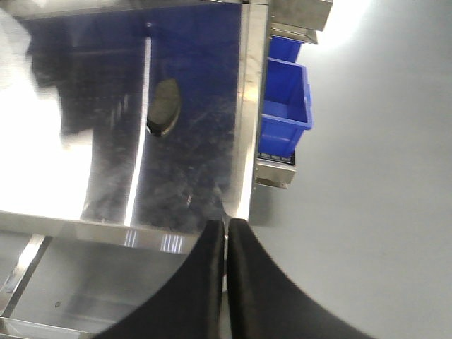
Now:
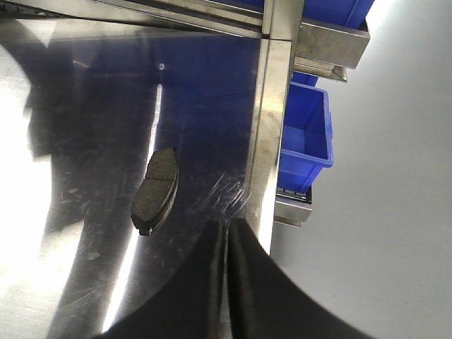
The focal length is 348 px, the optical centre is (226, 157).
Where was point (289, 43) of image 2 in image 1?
[266, 6]
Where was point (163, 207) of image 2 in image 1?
[171, 117]
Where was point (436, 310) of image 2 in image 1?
[410, 256]
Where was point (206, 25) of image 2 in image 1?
out of view
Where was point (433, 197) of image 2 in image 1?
[405, 161]
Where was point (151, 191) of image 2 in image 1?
[160, 106]
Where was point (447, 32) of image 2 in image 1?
[417, 17]
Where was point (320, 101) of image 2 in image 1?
[300, 76]
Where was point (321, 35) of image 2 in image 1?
[293, 1]
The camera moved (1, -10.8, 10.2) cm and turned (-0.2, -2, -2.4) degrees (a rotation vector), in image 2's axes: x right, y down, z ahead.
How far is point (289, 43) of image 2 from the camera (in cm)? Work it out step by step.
Match in image 1: (266, 6)
Lens distortion: small
With the camera's turn undone = (266, 6) rotated by (0.2, 2, 2.4) degrees = (285, 6)
Shift in y = 6 - 43 = -37 px
Pixels from centre = 6 - 157 = -151 px
Depth = (focal length * move down - pixels from centre * move ahead) / shift = (348 * (-10.8) - (-151) * 10.2) / (-37) = (-3758.4 - (-1540.2)) / (-37) = -2218.2 / (-37) = 60.0 cm
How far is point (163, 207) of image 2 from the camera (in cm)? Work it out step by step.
Match in image 1: (171, 117)
Lens distortion: small
With the camera's turn undone = (171, 117) rotated by (0.2, 2, 2.4) degrees = (185, 114)
Shift in y = 114 - 207 = -93 px
Pixels from centre = 114 - 157 = -43 px
Depth = (focal length * move down - pixels from centre * move ahead) / shift = (348 * (-10.8) - (-43) * 10.2) / (-93) = (-3758.4 - (-438.6)) / (-93) = -3319.8 / (-93) = 35.7 cm
